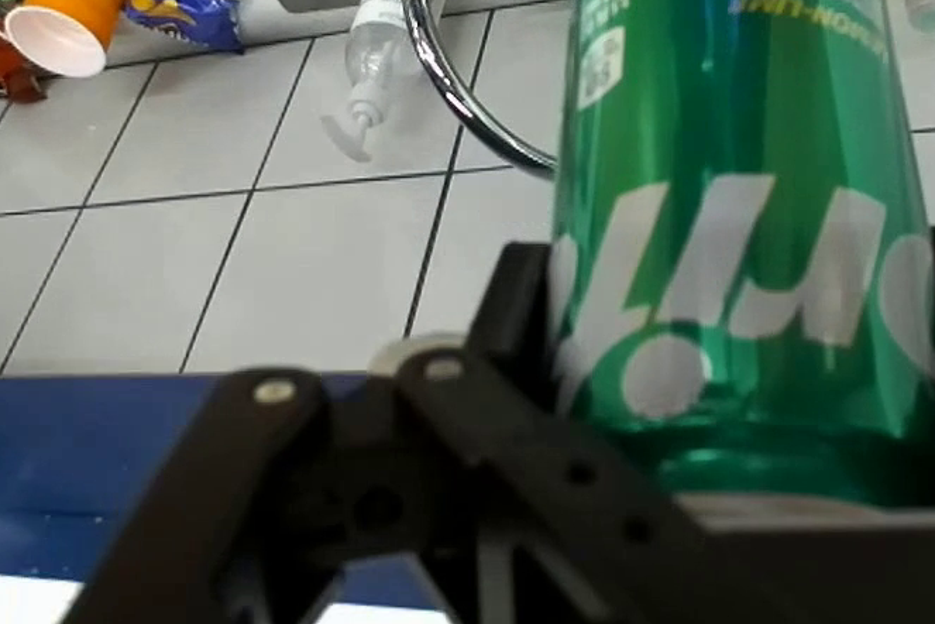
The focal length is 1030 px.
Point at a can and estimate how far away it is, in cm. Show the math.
Position in the image: (736, 102)
Edge pixels: (552, 262), (921, 193)
Apparent size = √((921 − 552)² + (262 − 193)²) = 375 px
Actual size ≈ 5.2 cm
Depth = focal length × actual size / apparent size = 1030 × 5.2 / 375 = 14.3 cm
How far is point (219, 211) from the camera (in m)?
0.974
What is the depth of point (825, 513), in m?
0.110
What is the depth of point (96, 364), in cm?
89.9
